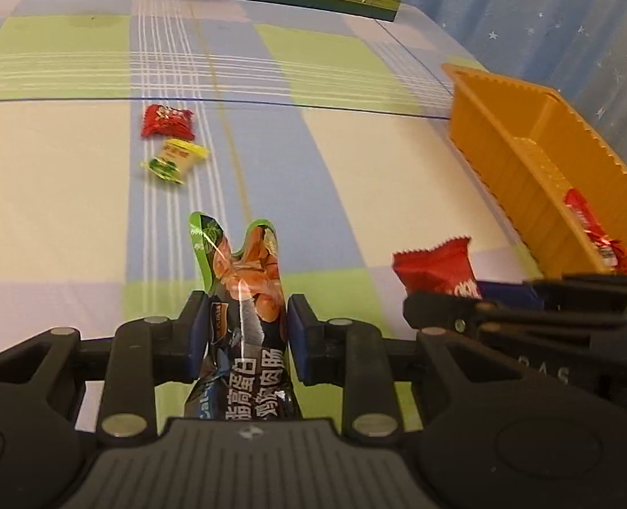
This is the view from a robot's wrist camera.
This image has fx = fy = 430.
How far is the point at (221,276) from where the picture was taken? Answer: 15.5cm
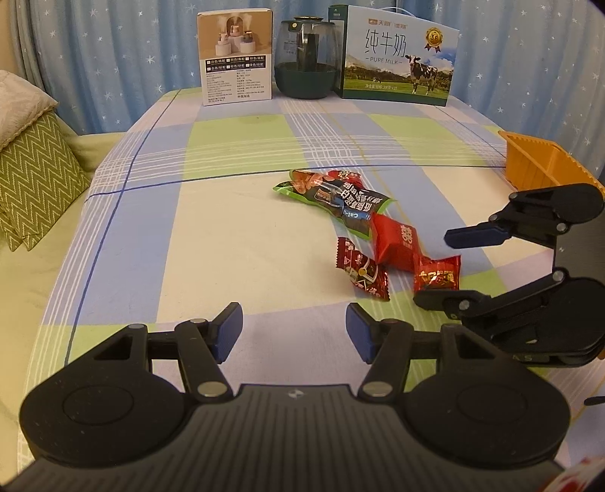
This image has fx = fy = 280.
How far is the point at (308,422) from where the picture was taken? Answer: 5.0cm
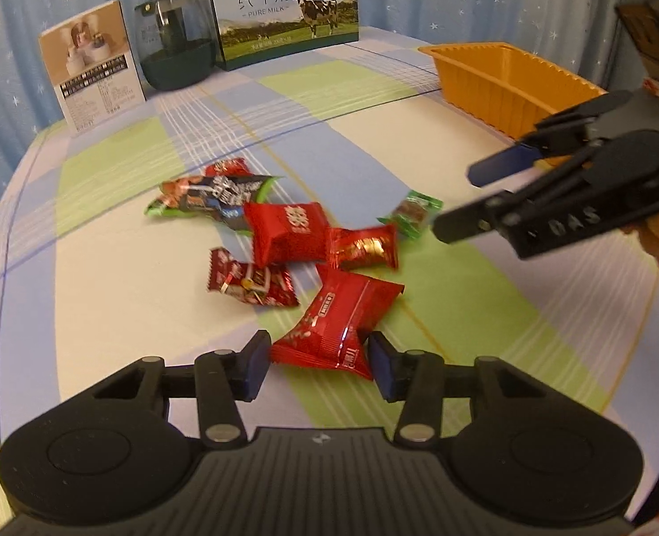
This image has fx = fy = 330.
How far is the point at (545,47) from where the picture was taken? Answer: 75.6cm
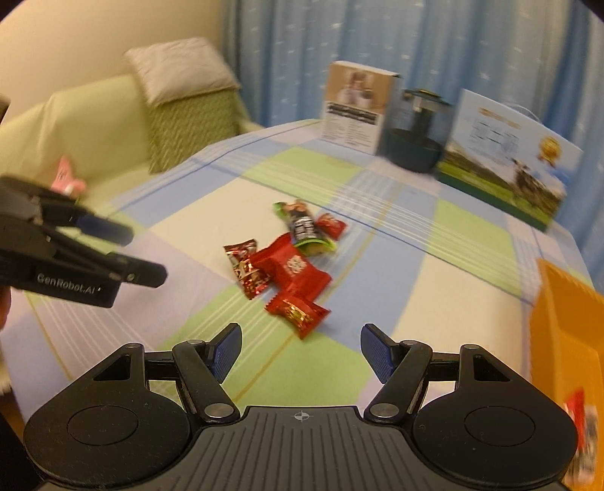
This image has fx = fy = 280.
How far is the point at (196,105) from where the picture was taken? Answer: 100.8cm
